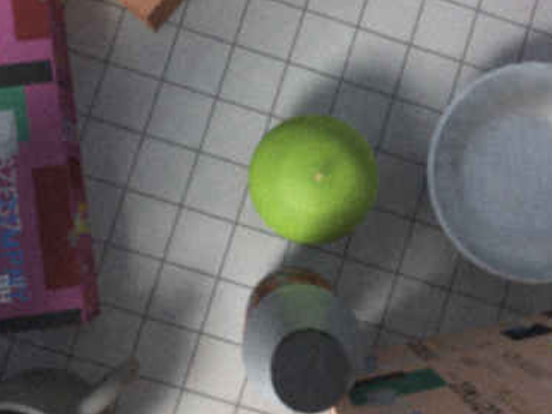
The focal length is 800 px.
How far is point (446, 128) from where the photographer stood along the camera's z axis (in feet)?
1.460

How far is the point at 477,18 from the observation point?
0.468 meters

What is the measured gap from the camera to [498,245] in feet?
1.503

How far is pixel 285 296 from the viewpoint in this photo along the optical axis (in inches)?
13.72

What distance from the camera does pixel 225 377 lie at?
46.7cm

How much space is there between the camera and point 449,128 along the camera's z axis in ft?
1.470

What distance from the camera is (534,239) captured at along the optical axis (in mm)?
462
